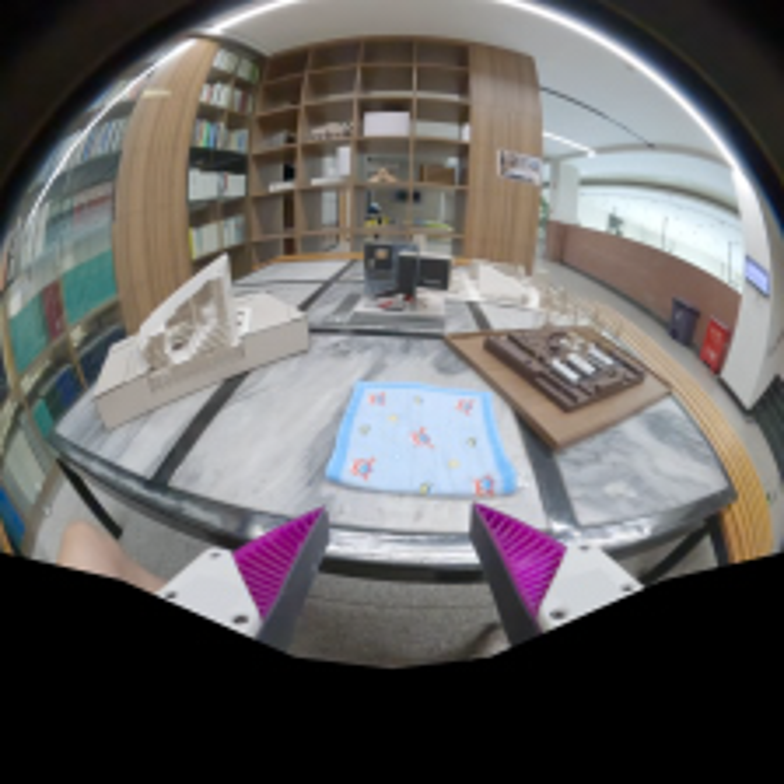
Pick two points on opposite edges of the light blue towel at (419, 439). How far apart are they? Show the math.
True span ≈ 25.3 cm
Edge pixels: (337, 439), (498, 439)
Span in pixels = 498 - 337 = 161 px
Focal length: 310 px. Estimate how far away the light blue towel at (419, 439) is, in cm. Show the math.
Distance from the camera = focal length × true span / span in pixels = 310 × 25.3 / 161 = 48.7 cm
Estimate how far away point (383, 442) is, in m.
0.459
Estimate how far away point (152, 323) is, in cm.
49.9
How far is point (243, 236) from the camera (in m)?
2.541
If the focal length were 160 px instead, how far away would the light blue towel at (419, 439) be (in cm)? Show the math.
Distance from the camera = focal length × true span / span in pixels = 160 × 25.3 / 161 = 25.1 cm
